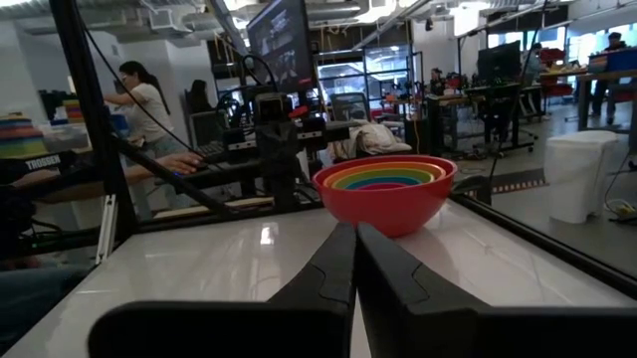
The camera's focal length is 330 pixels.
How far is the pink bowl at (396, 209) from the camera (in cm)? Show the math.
Actual size ≈ 20.4 cm
Edge pixels: (321, 196), (446, 196)
Size in the image = 446 - 321 = 125 px
Depth = focal length · actual size / size in the image = 330 · 20.4 / 125 = 53.9 cm
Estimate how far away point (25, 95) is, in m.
3.50
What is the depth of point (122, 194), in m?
0.70
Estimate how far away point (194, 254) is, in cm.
59.8
